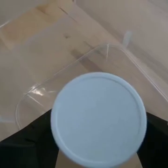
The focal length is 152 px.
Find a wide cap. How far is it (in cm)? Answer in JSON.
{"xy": [70, 139], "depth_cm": 6.6}
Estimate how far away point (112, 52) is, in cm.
14.6
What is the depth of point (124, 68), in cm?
14.0
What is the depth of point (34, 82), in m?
0.145
